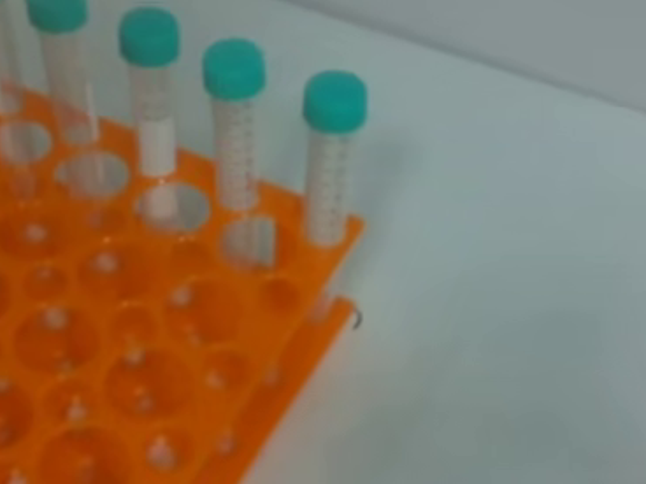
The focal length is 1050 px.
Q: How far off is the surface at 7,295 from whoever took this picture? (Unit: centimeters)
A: I'd estimate 34.2 centimeters.
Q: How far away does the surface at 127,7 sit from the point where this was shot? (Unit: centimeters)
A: Roughly 56.4 centimeters.
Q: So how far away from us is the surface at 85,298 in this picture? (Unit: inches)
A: That's 13.5 inches.
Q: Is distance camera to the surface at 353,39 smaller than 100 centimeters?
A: yes
